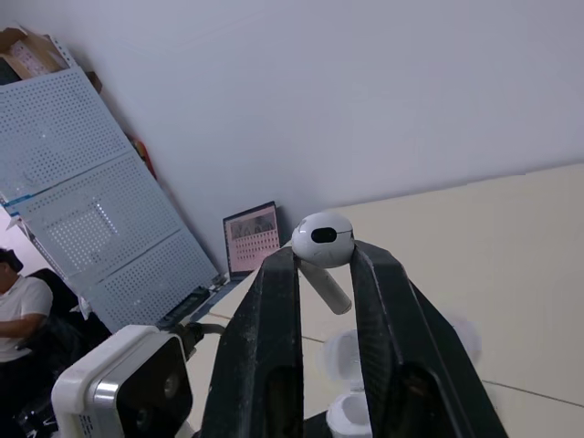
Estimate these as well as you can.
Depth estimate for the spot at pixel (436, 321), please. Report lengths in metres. 0.067 m
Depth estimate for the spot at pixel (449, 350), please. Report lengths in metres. 0.062 m
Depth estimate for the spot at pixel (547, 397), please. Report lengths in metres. 0.243 m
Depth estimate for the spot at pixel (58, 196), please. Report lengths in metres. 1.240 m
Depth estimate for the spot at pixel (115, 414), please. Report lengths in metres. 0.121 m
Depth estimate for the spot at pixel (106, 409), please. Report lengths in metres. 0.121 m
